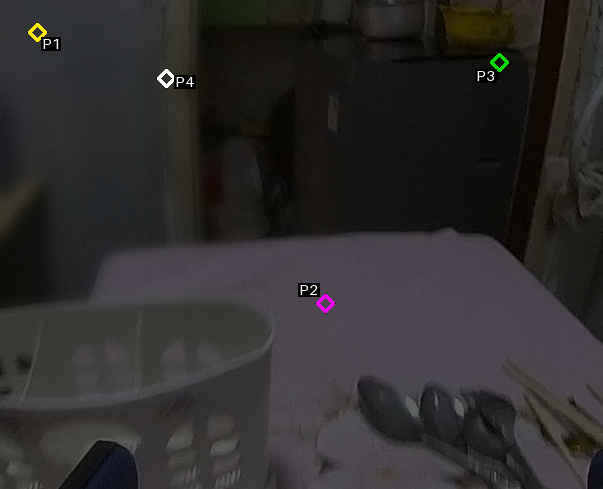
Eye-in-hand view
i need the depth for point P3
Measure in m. 1.264 m
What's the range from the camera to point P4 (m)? 0.805 m
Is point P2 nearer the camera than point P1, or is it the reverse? point P2
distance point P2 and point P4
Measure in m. 0.493 m
